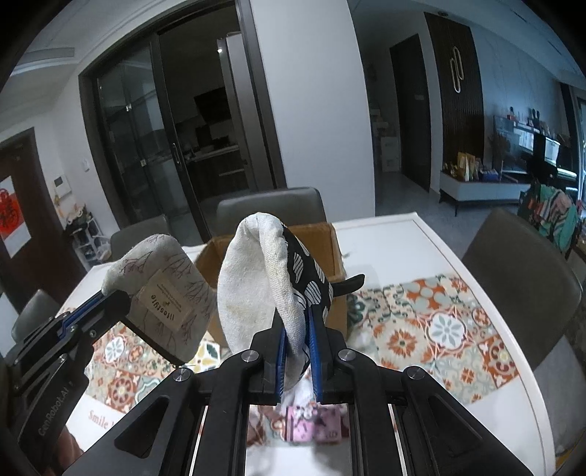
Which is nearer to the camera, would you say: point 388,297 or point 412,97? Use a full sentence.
Point 388,297 and point 412,97 differ in depth, and the closer of them is point 388,297.
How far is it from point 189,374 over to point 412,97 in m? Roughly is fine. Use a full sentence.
Between point 189,374 and point 412,97, the distance is 3.4 m.
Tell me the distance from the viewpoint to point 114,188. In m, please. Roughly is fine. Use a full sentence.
Relative to the camera, point 114,188 sits at a depth of 1.5 m.
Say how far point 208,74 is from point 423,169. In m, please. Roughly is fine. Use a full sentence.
The 3D distance between point 208,74 and point 423,169 comes to 3.4 m.
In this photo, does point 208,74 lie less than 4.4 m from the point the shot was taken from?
yes
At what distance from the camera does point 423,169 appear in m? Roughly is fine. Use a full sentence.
Point 423,169 is at a depth of 2.5 m.
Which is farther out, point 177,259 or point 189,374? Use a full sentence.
In terms of distance to the camera, between point 177,259 and point 189,374 the larger belongs to point 177,259.
